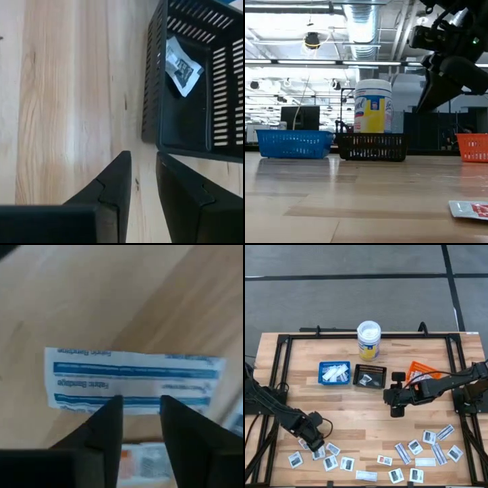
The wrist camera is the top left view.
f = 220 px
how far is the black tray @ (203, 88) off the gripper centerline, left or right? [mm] Right: 82 mm.
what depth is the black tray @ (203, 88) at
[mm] 253 mm.
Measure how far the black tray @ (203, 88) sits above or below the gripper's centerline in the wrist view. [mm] Up: 4 mm.
